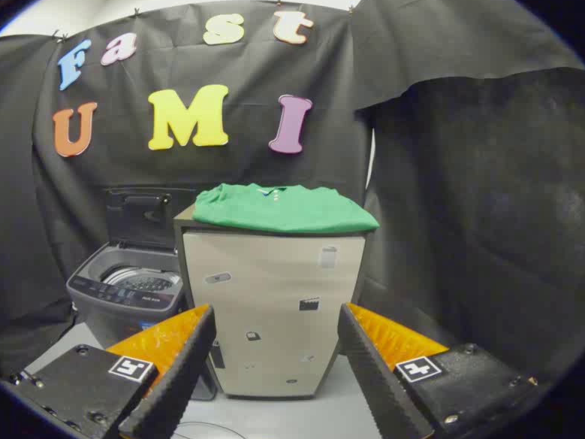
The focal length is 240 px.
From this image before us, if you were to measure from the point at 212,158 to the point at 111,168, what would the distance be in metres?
0.51

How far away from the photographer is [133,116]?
79.9 cm

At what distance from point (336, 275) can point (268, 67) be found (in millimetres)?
965

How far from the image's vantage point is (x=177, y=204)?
69.0 cm

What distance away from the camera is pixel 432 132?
56.8 centimetres

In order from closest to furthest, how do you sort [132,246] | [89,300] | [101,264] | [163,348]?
1. [163,348]
2. [89,300]
3. [101,264]
4. [132,246]

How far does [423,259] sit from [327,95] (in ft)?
2.78

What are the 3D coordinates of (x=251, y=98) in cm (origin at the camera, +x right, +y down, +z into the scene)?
(-16.3, -57.5, 88.0)

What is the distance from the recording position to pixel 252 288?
0.48 m

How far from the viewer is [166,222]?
26.93 inches

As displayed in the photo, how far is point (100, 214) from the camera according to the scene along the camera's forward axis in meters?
0.93

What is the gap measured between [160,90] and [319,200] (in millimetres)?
884

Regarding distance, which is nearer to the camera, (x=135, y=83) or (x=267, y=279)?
(x=267, y=279)

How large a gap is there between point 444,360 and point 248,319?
1.682 feet

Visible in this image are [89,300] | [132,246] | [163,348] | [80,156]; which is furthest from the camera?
[80,156]

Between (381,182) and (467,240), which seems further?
(381,182)

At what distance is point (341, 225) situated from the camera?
432 mm

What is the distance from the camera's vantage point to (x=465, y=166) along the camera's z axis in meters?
0.47

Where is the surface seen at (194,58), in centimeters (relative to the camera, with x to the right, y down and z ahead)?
(-41.4, -80.2, 75.3)

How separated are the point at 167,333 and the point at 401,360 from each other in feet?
0.38

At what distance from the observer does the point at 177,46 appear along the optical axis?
0.71 metres

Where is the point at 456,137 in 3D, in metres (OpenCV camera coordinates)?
(0.421, -0.235, 0.476)

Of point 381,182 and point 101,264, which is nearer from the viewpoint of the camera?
point 101,264
